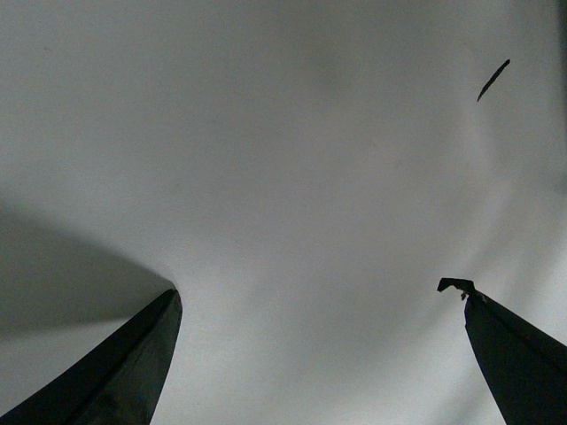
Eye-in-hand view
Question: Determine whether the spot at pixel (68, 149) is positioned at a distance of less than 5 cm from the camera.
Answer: no

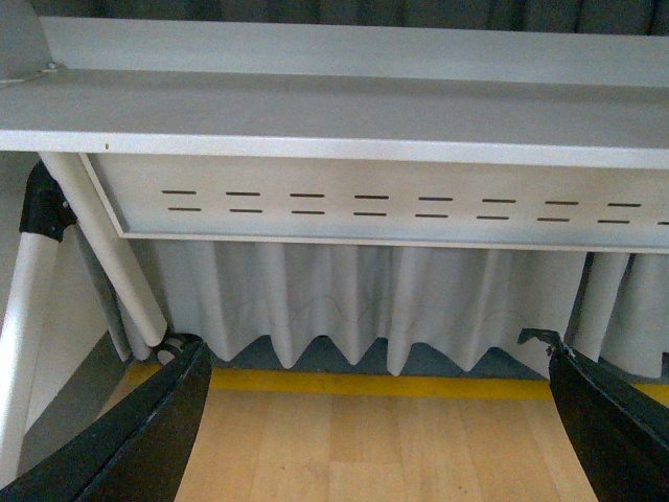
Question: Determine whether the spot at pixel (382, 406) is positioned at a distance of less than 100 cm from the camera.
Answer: yes

